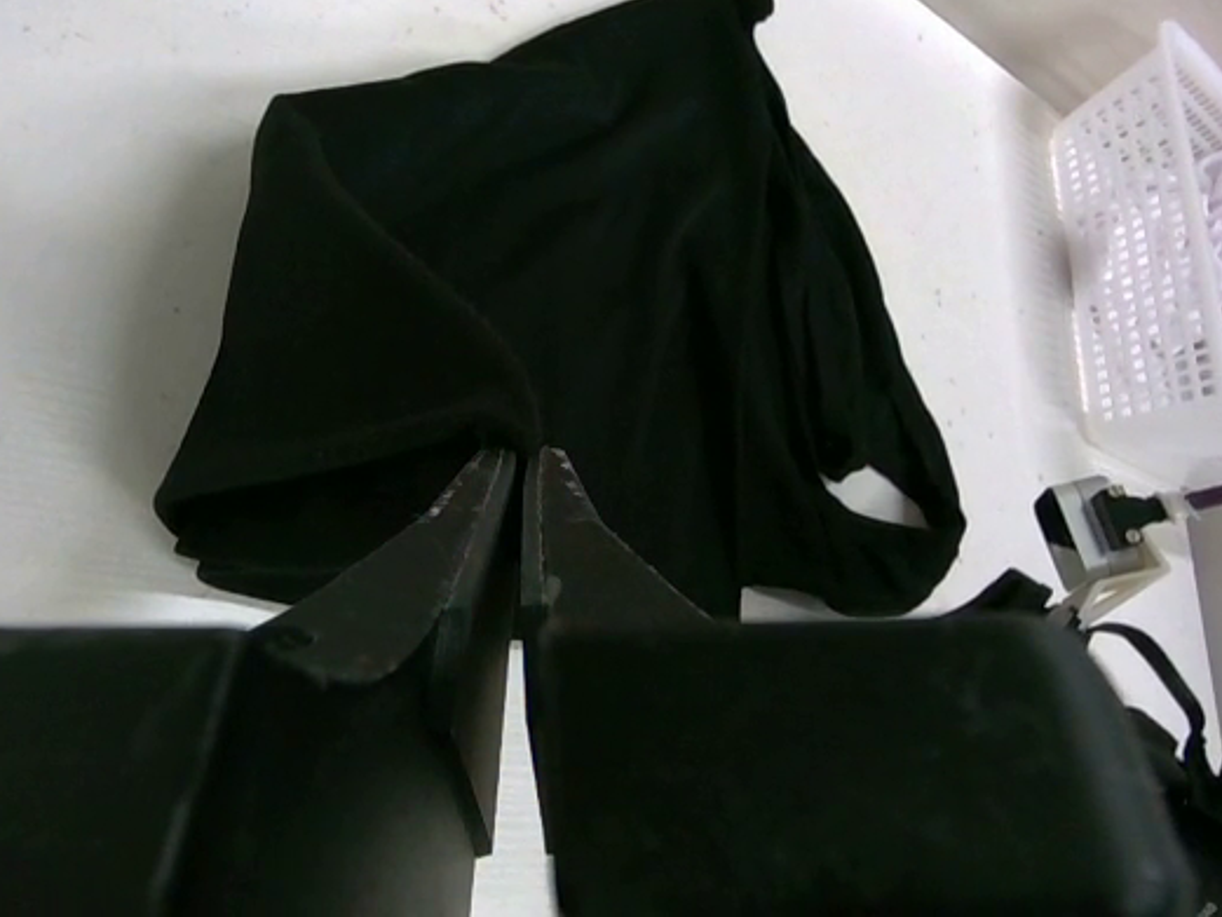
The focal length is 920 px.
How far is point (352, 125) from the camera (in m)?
0.332
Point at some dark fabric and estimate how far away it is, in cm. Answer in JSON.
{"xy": [578, 242], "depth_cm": 40.1}
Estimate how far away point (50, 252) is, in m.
0.279
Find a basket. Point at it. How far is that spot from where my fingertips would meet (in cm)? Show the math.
Where the fingertips would meet: pixel (518, 469), depth ≈ 14.9 cm
Basket: pixel (1199, 388), depth ≈ 58.2 cm
Ahead = object depth − fingertip depth = 58.2 − 14.9 = 43.3 cm
Right of the fingertips ≈ 42.4 cm
Down from the fingertips ≈ -0.3 cm
Distance = √(ahead² + right² + down²) = √(43.3² + 42.4² + (-0.3)²) = 60.6 cm
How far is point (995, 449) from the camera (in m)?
0.577
